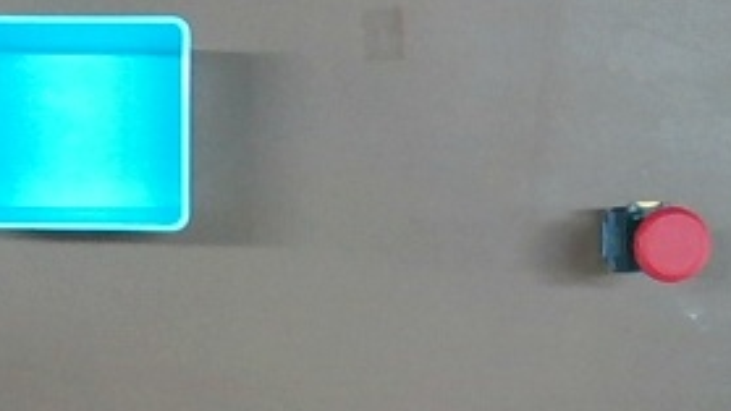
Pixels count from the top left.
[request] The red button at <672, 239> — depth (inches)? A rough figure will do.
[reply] 20 in
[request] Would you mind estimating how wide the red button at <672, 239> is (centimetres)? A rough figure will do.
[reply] 4 cm
